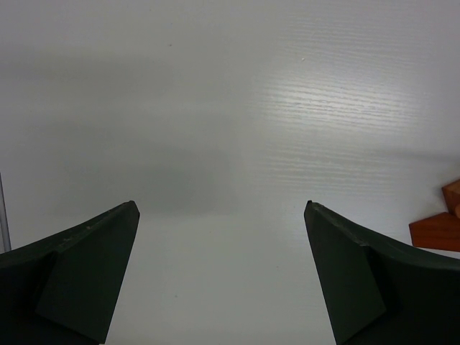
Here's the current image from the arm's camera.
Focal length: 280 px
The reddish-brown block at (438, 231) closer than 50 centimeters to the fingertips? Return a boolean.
true
